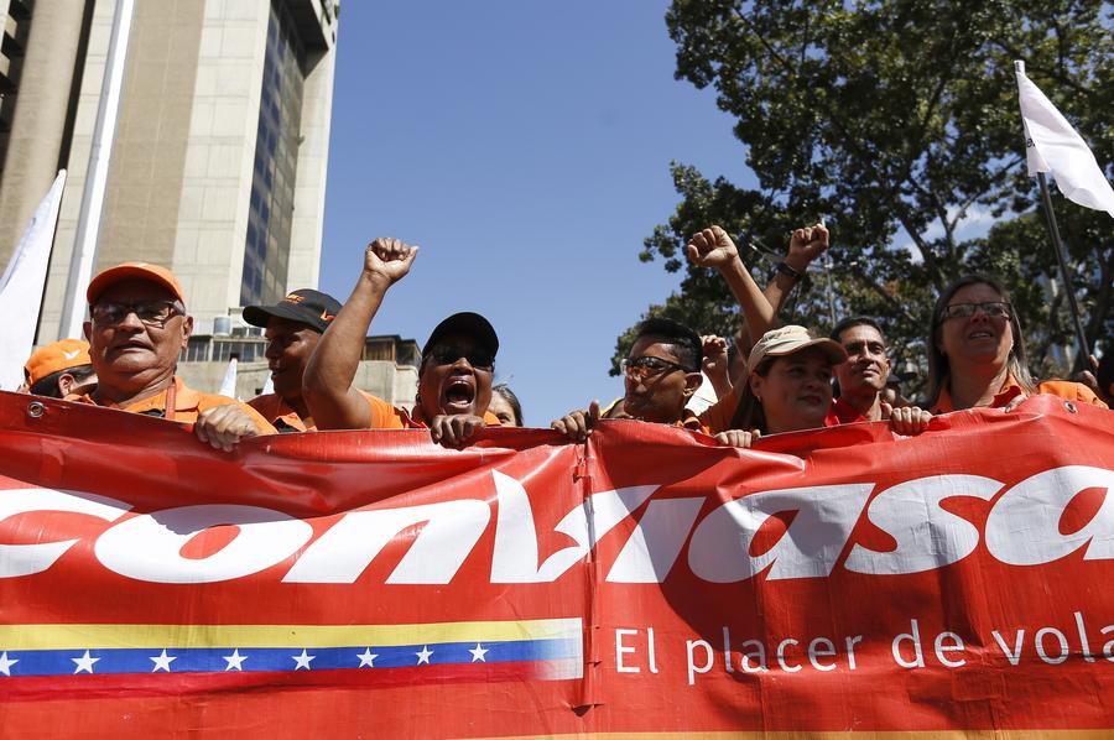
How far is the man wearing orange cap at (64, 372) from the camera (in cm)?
409.4
